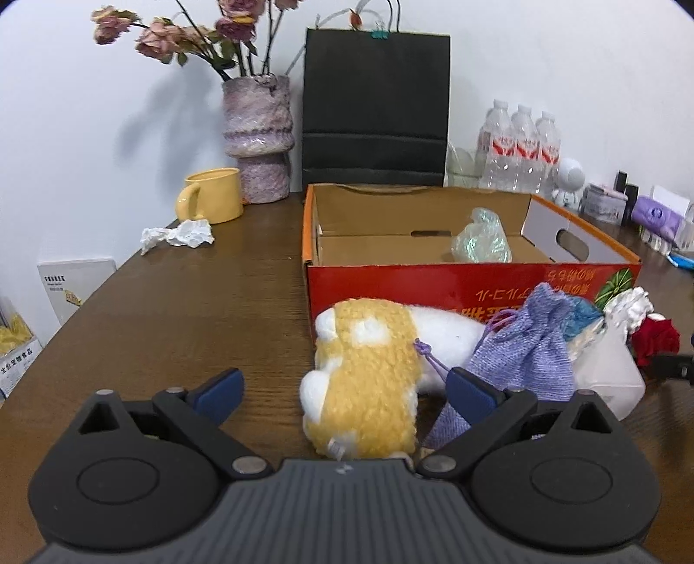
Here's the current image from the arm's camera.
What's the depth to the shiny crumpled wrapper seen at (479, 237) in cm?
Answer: 30
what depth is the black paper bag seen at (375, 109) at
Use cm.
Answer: 49
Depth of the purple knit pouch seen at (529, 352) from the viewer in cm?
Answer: 16
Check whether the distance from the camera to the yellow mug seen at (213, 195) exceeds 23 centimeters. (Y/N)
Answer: Y.
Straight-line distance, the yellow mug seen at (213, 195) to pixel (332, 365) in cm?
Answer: 41
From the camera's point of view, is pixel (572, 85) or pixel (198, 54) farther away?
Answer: pixel (572, 85)
